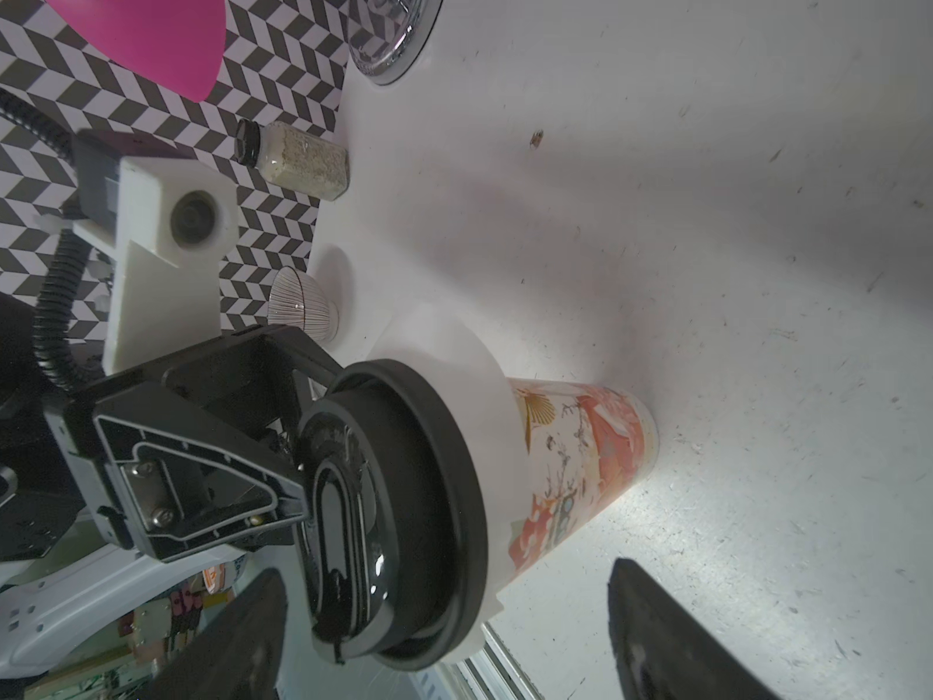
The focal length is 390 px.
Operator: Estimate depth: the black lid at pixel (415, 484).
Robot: I'd say 0.099 m.
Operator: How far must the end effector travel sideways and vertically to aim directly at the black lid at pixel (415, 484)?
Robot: You'd go 0.001 m to the left and 0.018 m up.
